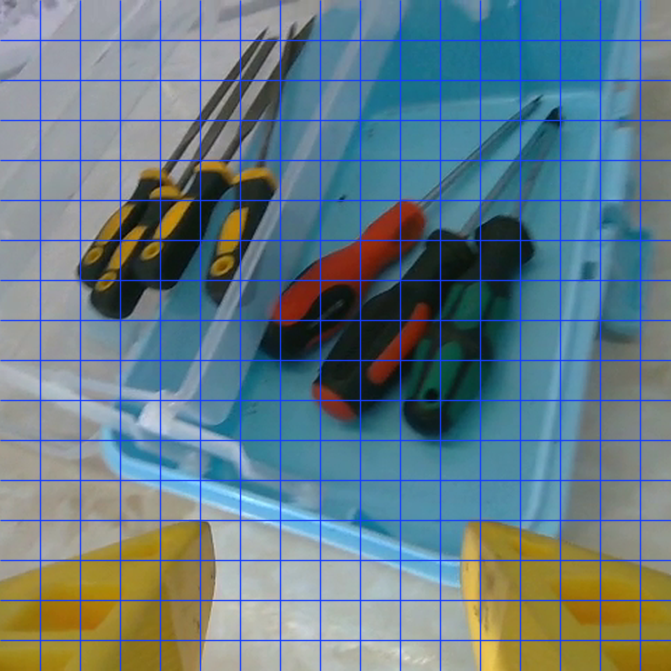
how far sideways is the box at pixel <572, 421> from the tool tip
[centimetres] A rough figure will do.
right 6
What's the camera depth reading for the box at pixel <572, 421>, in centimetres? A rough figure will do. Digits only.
14
